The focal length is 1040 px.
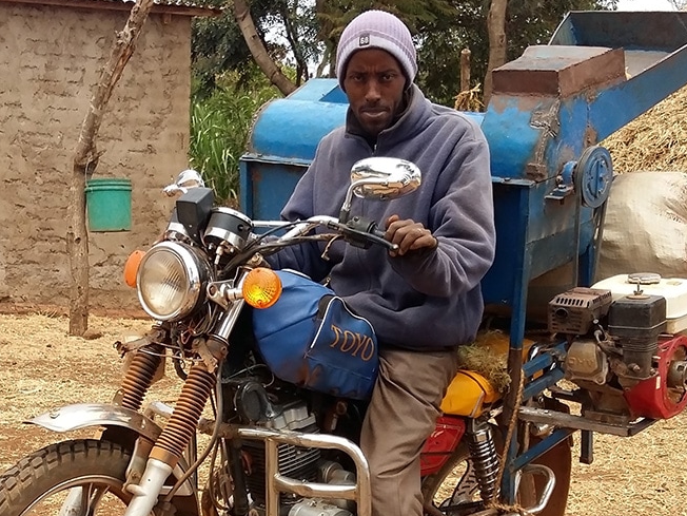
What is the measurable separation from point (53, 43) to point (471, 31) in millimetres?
8695

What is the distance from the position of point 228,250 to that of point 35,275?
711 cm

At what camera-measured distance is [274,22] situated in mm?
16548

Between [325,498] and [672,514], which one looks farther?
[672,514]

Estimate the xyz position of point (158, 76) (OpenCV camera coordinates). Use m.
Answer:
(-1.66, -1.62, 9.35)

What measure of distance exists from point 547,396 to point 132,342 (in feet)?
5.78

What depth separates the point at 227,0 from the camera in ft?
51.5

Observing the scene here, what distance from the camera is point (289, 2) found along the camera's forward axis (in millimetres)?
16142

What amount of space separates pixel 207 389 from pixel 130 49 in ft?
17.2

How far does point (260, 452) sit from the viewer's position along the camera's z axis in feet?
8.94

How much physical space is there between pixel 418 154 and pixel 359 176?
59 centimetres

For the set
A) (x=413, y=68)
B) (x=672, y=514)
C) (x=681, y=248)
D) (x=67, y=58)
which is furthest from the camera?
(x=67, y=58)

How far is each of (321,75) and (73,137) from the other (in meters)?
6.60

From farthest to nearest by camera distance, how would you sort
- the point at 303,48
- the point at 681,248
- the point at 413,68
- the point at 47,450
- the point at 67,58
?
1. the point at 303,48
2. the point at 67,58
3. the point at 681,248
4. the point at 413,68
5. the point at 47,450

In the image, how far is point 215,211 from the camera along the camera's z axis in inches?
98.9

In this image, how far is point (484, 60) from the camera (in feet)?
54.4

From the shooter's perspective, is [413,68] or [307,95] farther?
[307,95]

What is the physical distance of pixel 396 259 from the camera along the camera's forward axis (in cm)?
254

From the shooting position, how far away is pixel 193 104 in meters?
13.2

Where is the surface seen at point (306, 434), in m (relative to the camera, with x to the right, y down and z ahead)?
(-0.09, 0.43, 2.57)

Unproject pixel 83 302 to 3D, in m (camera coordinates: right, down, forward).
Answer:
(-1.95, 0.33, 7.81)

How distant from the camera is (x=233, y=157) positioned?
1185 centimetres
